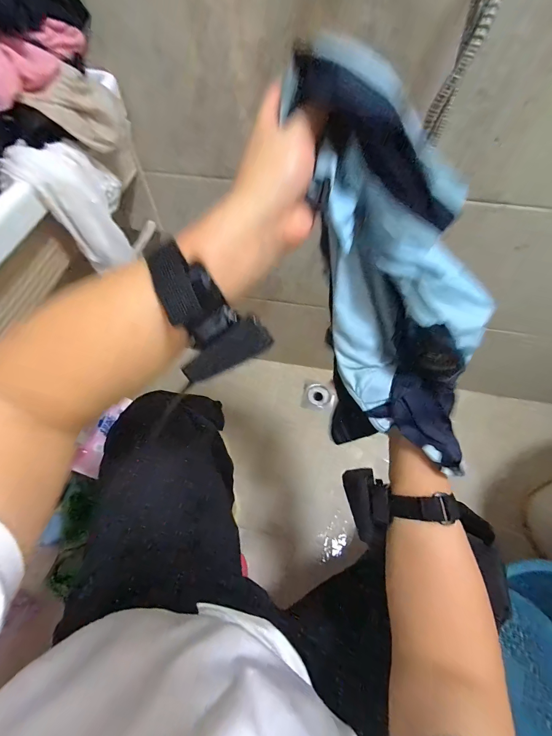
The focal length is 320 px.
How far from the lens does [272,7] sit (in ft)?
1.268

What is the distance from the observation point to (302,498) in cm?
90.6

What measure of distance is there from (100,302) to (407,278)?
0.746ft

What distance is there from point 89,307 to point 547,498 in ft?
3.217

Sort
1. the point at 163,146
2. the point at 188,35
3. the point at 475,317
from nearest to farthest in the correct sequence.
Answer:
the point at 475,317
the point at 188,35
the point at 163,146

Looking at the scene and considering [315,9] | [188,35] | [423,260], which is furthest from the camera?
[188,35]

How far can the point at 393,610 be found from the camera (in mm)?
300

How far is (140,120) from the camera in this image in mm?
519

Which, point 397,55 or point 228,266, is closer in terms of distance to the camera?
point 228,266

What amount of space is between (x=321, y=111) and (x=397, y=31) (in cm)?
30.2

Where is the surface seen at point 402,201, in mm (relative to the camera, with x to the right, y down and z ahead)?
(93, -122, 235)

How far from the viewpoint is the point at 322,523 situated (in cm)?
84.6

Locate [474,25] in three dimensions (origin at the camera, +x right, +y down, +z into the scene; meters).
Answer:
(0.206, -0.356, 0.334)

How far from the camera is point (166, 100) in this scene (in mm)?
490

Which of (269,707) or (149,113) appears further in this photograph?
(149,113)

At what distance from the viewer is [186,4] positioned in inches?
15.79

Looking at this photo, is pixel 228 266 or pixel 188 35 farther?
pixel 188 35

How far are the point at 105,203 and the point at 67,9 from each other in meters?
0.234

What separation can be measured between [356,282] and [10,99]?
15.55 inches

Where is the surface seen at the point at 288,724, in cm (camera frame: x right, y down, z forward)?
(0.8, 24.2, 21.8)

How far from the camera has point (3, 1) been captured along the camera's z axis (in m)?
0.325

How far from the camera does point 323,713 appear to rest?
247 mm

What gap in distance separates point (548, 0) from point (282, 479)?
3.245ft
